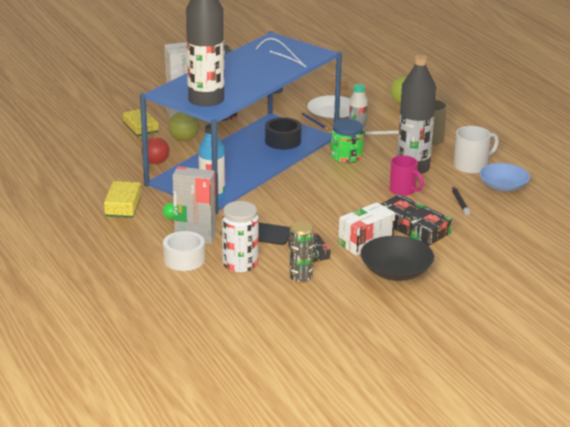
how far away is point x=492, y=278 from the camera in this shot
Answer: Roughly 2.96 m
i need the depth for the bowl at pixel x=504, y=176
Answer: Roughly 3.37 m
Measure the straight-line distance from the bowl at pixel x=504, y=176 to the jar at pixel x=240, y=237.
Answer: Roughly 0.82 m
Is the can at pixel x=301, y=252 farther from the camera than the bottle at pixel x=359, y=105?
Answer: No
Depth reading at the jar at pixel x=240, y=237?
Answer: Roughly 2.91 m
